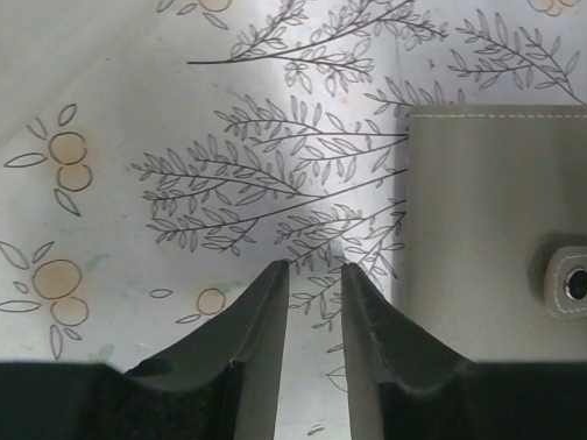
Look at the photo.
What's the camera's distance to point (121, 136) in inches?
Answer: 5.6
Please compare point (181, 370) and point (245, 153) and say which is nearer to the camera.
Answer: point (181, 370)
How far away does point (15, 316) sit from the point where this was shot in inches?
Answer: 5.7
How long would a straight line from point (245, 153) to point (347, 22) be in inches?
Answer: 1.9
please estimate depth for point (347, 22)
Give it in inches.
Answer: 5.7
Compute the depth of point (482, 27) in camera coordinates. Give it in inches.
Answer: 6.0
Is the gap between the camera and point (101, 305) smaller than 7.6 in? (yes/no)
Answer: yes
